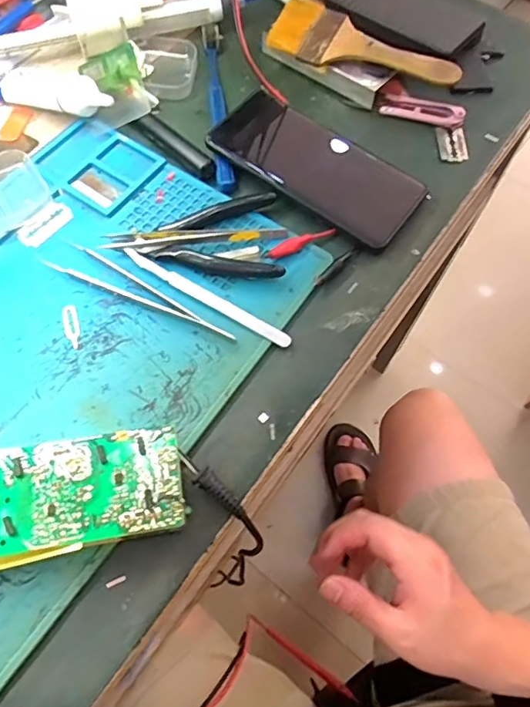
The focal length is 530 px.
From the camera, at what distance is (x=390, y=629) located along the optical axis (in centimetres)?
35.4

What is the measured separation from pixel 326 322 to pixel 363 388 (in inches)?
33.03

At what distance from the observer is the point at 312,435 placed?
48.7 centimetres

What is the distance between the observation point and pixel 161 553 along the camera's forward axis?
0.970 feet

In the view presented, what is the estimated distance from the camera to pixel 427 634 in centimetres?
35.1

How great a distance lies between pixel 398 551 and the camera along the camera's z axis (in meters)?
0.362

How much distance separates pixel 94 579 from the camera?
0.955ft

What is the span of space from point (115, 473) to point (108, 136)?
0.281 metres

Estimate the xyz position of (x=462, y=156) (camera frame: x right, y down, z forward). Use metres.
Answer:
(0.161, -0.161, 0.422)

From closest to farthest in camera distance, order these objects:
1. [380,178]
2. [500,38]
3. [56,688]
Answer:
[56,688] < [380,178] < [500,38]

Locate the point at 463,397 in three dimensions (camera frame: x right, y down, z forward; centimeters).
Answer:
(43.5, 9.5, 116.1)

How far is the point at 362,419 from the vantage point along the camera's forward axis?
117.9 cm

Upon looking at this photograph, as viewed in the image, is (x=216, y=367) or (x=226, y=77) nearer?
(x=216, y=367)

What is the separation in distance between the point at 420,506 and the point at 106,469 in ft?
1.220

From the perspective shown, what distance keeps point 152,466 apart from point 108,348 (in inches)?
3.76

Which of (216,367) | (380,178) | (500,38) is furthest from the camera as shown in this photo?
(500,38)

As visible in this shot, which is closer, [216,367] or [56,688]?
[56,688]

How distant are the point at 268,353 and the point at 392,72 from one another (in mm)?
272

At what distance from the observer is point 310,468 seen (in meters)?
1.052

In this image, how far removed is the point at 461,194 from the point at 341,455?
698mm

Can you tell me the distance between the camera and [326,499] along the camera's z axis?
1.051 metres

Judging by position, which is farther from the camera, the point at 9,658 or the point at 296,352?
the point at 296,352

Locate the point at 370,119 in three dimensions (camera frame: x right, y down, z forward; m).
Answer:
(0.091, -0.201, 0.445)
